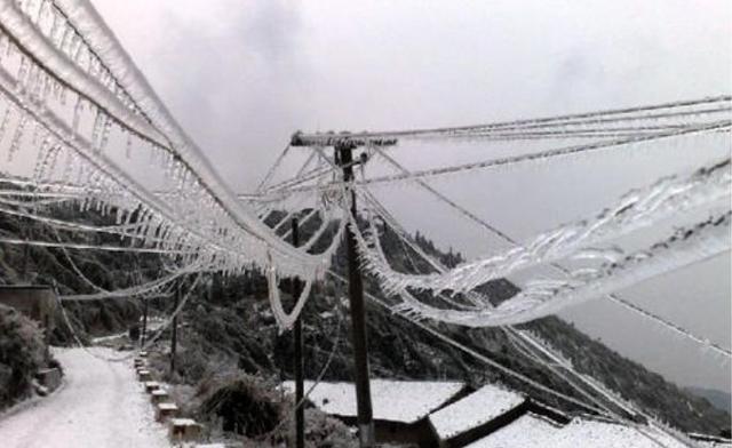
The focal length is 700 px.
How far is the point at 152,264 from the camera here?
63.5 m

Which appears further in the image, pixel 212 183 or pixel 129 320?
pixel 129 320

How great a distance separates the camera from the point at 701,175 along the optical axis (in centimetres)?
144

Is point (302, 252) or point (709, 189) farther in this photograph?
point (302, 252)

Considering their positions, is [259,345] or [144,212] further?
[259,345]

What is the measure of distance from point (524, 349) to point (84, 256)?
50819mm

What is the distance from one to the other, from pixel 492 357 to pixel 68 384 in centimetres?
4720

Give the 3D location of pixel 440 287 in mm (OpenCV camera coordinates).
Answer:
(348, 295, 3254)

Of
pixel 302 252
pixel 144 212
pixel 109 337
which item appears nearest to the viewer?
pixel 144 212

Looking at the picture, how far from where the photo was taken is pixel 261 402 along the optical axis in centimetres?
1716

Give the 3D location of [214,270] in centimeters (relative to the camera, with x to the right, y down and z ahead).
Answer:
(-162, 49, 746)

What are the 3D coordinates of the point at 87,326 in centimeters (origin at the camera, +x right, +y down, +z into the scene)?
(-1742, 640, 4378)

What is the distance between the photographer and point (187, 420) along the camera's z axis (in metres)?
12.5

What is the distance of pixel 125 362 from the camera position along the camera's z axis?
27703 mm

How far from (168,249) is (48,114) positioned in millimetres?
3289

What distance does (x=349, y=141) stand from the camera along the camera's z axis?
9.02m

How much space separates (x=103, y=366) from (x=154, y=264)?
3824 cm

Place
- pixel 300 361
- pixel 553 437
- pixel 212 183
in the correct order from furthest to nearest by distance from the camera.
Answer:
pixel 553 437, pixel 300 361, pixel 212 183

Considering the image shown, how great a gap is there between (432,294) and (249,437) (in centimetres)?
1317

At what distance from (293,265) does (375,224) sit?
2.03 metres

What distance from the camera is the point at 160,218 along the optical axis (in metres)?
3.84

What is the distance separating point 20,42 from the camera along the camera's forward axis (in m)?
1.65

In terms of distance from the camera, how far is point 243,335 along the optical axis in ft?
180
